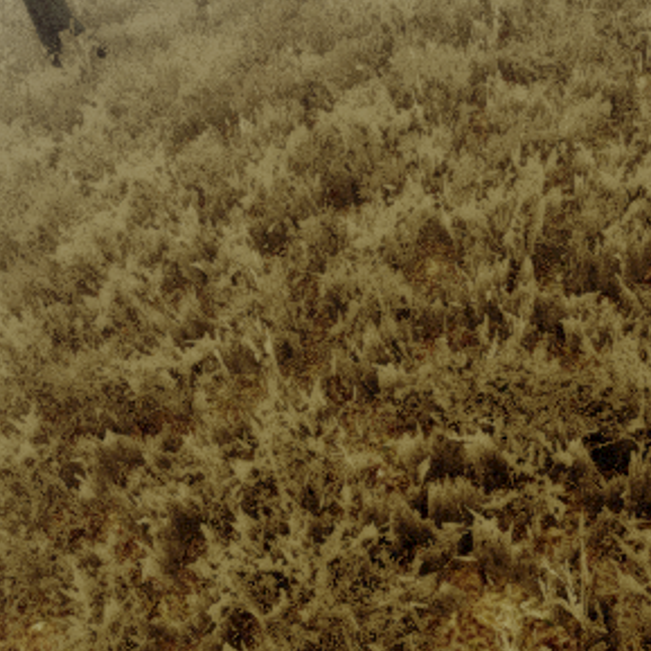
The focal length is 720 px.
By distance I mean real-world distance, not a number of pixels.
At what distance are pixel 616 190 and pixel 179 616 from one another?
121 inches

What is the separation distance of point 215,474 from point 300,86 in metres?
3.81

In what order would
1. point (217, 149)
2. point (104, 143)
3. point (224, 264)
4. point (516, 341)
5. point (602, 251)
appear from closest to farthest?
point (516, 341), point (602, 251), point (224, 264), point (217, 149), point (104, 143)

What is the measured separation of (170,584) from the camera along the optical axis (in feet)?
10.4

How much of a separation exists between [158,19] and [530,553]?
243 inches

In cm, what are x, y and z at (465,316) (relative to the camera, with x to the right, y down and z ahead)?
(72, -5, 398)

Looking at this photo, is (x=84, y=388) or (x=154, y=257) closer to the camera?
(x=84, y=388)

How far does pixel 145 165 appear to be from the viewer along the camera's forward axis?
5127 mm

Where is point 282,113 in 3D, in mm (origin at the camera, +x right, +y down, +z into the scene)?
(-343, -1570, 5368)

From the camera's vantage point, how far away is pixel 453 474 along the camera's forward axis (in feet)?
11.3

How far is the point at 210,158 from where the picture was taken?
497 cm

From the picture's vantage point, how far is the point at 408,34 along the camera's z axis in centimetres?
582

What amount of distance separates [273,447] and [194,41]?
443 cm

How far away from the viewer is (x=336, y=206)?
5.10 m

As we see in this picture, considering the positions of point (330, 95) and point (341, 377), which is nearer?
point (341, 377)

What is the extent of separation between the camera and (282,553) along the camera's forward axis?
3071mm

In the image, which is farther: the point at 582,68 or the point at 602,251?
the point at 582,68

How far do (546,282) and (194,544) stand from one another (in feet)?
7.78

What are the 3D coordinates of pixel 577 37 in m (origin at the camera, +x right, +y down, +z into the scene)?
(1.62, -1.89, 4.99)

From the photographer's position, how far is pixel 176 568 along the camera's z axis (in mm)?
3368

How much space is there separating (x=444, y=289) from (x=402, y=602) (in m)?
1.69

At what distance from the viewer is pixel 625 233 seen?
3.75 meters

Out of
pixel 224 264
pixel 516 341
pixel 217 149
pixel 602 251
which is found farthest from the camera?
pixel 217 149
